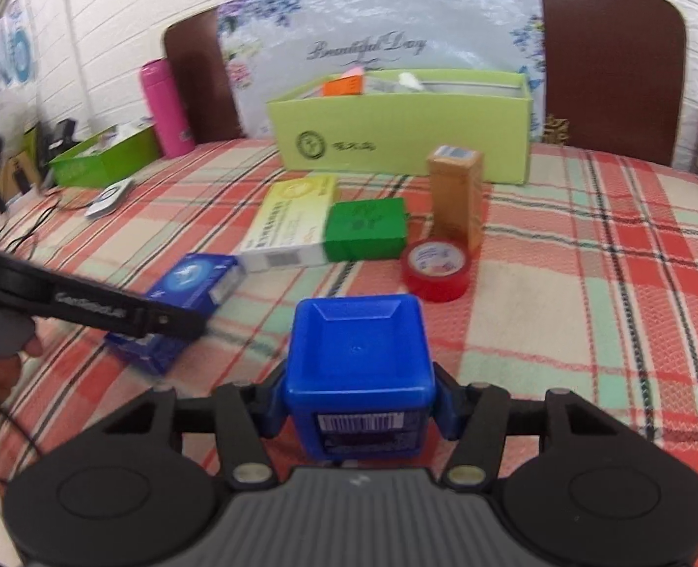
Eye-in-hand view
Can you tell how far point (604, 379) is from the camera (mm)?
Around 160 millimeters.

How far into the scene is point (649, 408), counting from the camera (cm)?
13.7 centimeters.

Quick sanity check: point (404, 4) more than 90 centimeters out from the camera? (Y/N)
N

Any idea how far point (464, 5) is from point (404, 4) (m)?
The distance is about 0.078 meters.

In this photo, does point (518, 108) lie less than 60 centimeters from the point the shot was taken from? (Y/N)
Y

